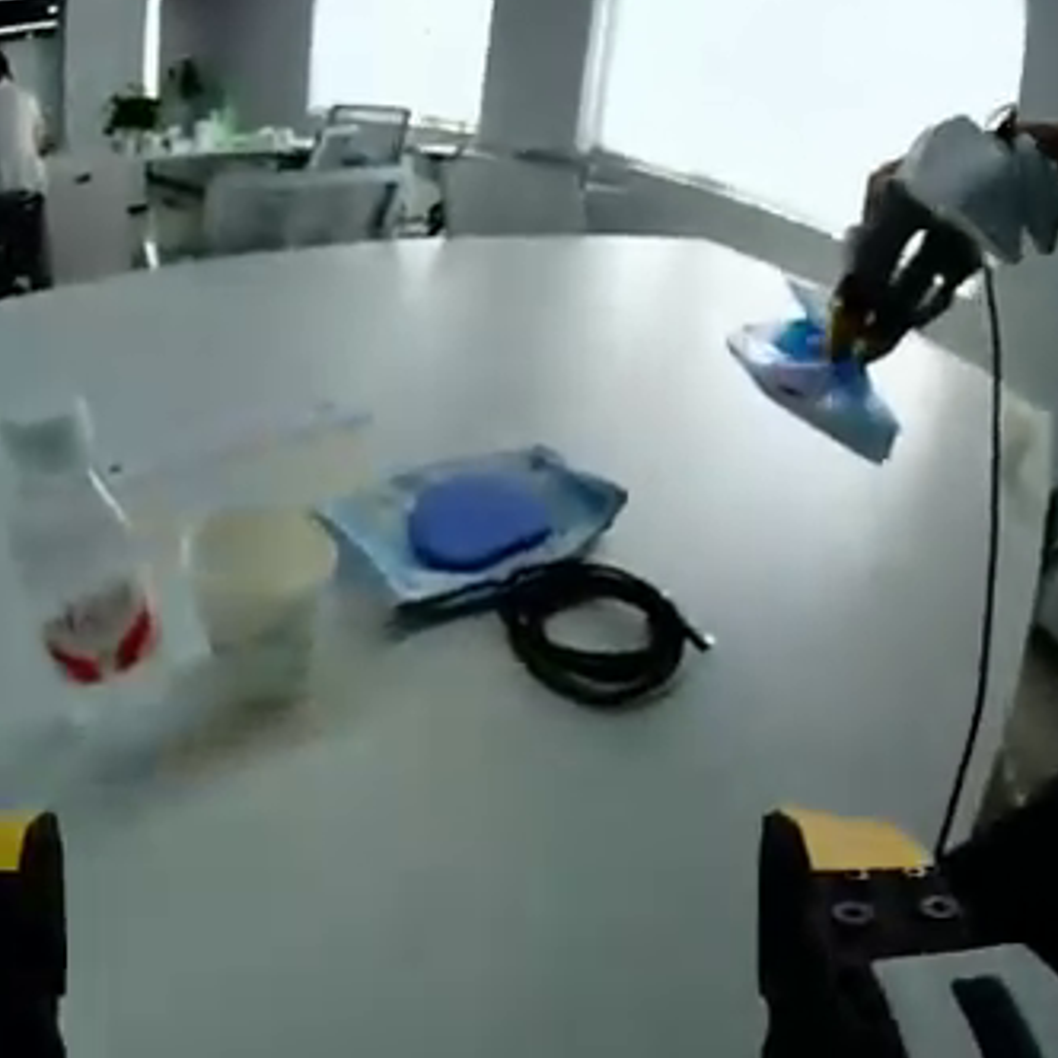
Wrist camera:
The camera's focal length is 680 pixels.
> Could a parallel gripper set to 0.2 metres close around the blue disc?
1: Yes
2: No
1
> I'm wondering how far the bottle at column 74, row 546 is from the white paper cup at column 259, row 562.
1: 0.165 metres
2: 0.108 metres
2
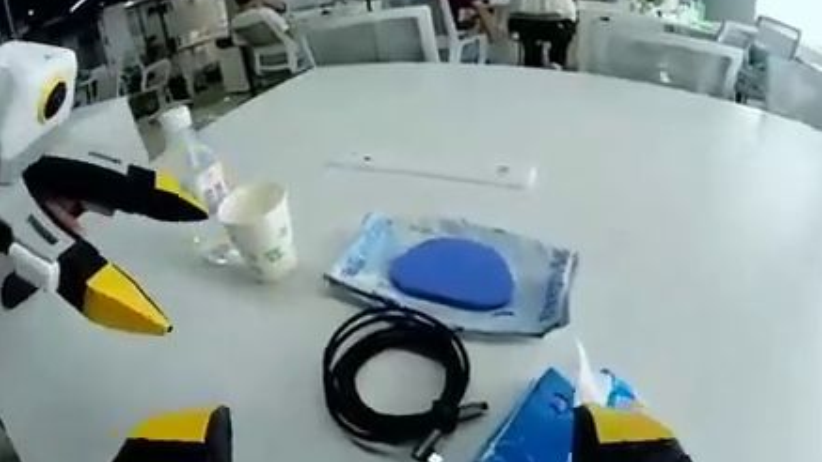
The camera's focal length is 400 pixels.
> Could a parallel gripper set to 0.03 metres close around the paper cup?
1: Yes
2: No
2
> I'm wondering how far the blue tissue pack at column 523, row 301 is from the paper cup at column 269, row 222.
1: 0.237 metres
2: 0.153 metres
1
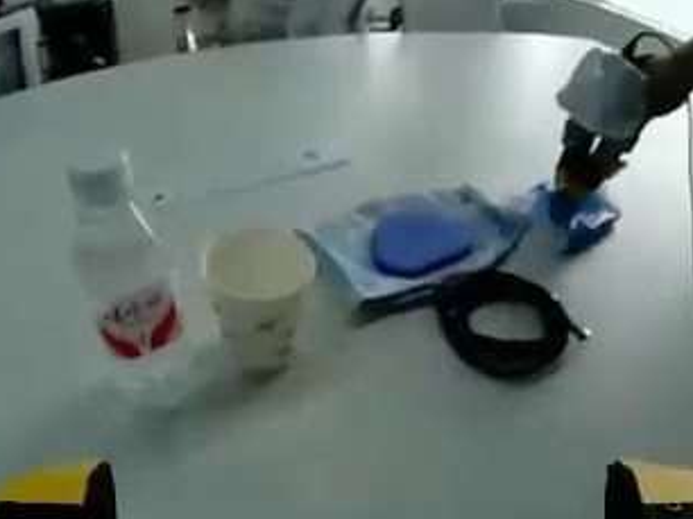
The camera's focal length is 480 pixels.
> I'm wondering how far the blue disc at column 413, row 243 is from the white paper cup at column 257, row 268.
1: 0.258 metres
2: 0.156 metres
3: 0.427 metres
2
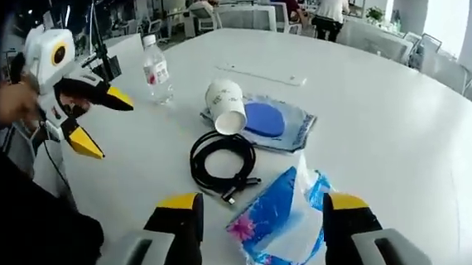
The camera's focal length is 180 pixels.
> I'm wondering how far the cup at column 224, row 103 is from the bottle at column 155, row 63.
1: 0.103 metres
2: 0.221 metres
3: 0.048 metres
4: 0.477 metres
2
